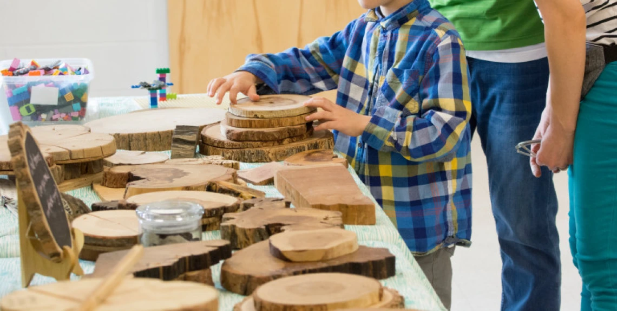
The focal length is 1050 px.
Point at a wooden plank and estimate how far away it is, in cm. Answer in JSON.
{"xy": [326, 191], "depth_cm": 213.0}
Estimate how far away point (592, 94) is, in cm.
232.6
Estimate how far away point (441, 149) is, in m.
2.459
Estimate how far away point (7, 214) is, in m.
2.119
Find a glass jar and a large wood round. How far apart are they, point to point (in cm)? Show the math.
Glass jar: pixel (170, 222), depth ≈ 180.7 cm
Large wood round: pixel (274, 267), depth ≈ 174.4 cm
Offset in the image plane ≈ 19.6 cm
Depth offset = 180.7 − 174.4 = 6.3 cm
Distance = √(offset in the image plane² + depth offset²) = √(19.6² + 6.3²) = 20.6 cm
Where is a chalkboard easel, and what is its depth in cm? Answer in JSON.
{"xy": [41, 213], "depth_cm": 168.9}
